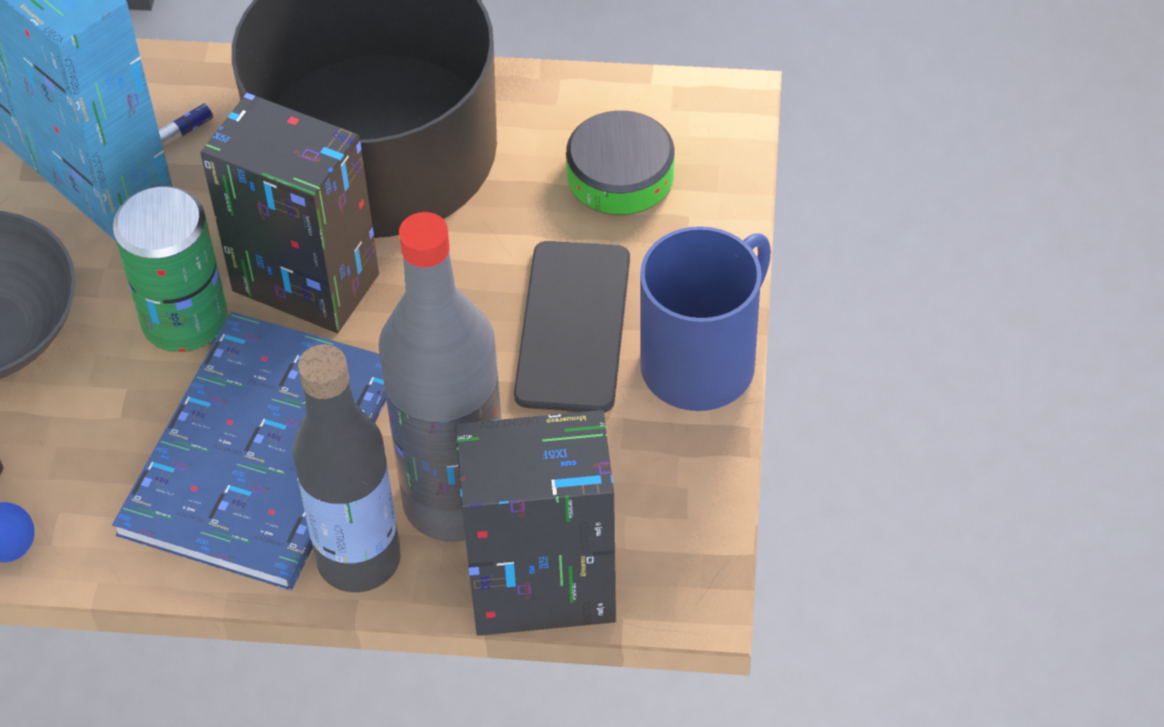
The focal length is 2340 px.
What's the box located at (538, 522)'s width? approx. 0.10 meters
What's the depth to the bottle located at (435, 377)? approx. 1.49 meters
